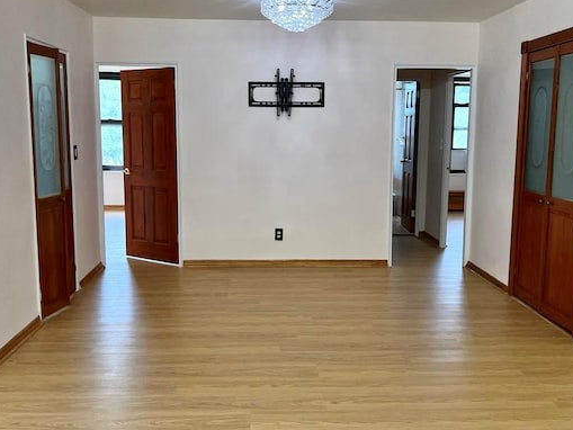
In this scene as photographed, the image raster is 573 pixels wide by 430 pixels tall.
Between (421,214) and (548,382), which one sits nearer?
(548,382)

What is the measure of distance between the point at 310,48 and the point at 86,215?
2641 mm

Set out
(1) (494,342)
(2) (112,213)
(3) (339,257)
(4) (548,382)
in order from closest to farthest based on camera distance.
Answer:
(4) (548,382) < (1) (494,342) < (3) (339,257) < (2) (112,213)

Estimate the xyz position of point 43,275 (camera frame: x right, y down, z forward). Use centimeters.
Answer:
(-176, 44, 377)

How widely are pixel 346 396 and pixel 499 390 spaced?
842mm

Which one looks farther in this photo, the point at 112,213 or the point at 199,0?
the point at 112,213

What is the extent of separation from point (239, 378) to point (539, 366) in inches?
70.3

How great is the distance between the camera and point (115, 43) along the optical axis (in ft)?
16.0

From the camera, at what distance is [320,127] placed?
5130mm

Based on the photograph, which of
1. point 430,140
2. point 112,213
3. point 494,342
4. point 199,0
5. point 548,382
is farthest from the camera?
point 112,213

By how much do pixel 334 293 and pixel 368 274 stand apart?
0.70 m

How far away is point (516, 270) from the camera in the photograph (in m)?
4.38

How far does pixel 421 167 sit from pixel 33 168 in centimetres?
482

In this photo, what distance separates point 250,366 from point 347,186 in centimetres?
256

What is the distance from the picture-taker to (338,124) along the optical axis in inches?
202

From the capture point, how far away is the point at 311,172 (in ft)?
17.1

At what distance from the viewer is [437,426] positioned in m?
2.52

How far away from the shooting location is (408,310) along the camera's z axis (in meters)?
4.09

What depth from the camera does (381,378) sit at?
2978 mm

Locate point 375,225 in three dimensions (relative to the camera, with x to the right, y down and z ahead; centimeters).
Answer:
(90, 11, 530)

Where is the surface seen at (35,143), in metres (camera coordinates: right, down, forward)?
(-1.75, -0.50, 3.59)

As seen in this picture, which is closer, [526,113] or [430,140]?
[526,113]

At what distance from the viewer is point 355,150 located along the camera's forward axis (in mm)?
5176
